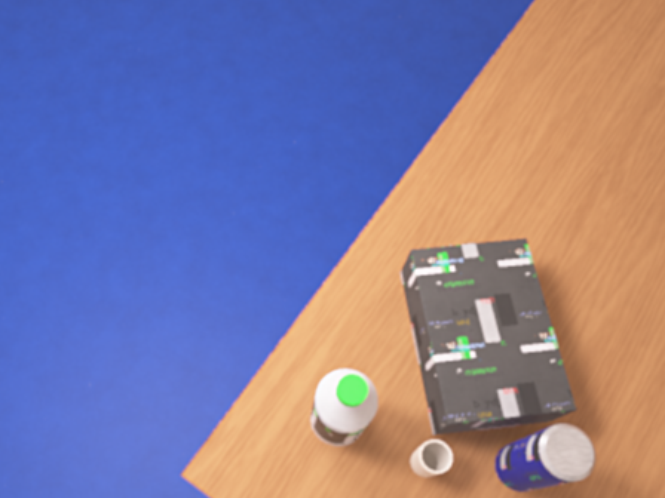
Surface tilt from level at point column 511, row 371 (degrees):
0 degrees
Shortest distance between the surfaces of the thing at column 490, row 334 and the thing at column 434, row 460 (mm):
16 mm
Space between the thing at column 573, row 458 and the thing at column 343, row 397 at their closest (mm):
152 mm
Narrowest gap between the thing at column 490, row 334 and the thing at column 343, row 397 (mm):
76 mm
